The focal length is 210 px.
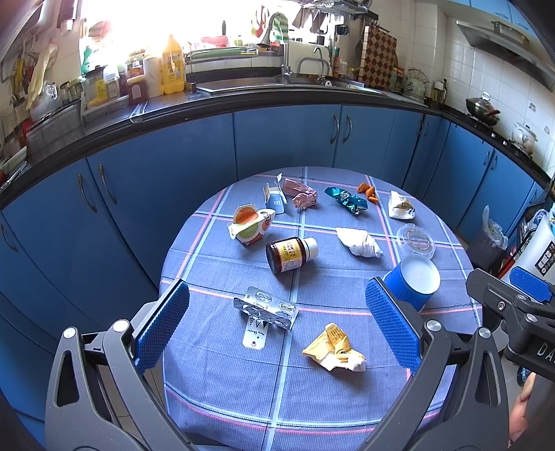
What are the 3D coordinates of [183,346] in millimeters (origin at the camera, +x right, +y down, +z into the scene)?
(-114, 149, 213)

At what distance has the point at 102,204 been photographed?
1.302 ft

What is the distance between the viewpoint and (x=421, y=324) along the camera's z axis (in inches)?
2.64

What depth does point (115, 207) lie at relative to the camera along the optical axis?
1.391ft

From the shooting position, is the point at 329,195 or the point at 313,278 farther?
the point at 329,195

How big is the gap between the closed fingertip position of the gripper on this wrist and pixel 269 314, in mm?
122

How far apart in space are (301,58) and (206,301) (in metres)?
1.099

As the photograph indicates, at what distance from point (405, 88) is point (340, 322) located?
1.746 metres

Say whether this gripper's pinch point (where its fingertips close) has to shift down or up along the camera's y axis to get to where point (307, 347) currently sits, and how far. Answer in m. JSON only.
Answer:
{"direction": "down", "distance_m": 0.109}

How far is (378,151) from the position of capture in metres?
0.853

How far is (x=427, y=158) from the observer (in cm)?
120.9

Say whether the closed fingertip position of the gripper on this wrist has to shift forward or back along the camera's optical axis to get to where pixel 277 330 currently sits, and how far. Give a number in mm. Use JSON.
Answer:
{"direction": "forward", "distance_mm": 108}

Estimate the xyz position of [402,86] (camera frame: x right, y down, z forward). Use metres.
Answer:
(0.991, -1.076, 1.217)

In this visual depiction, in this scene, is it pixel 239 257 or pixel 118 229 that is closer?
pixel 239 257

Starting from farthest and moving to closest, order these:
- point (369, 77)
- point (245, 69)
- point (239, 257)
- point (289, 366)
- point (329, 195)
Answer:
point (369, 77)
point (245, 69)
point (329, 195)
point (239, 257)
point (289, 366)

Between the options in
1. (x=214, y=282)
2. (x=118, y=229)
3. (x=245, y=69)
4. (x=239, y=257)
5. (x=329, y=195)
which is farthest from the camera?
(x=245, y=69)

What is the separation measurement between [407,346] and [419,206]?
47.6 cm

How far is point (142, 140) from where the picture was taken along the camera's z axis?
1.245ft

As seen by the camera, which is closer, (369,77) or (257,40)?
(257,40)

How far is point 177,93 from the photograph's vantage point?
58.7 centimetres

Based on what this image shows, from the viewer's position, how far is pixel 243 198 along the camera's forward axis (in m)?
0.428

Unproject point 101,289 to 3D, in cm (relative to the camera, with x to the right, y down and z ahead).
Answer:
(-58.5, 22.1, 51.1)

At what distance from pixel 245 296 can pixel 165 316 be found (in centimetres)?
19.3

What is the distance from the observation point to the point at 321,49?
85.7 centimetres

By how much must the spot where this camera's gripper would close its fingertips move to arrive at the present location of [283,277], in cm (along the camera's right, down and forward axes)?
(1.0, 4.1, 16.6)

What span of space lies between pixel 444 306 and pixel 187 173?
0.605 metres

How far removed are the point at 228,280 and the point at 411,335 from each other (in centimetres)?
25.8
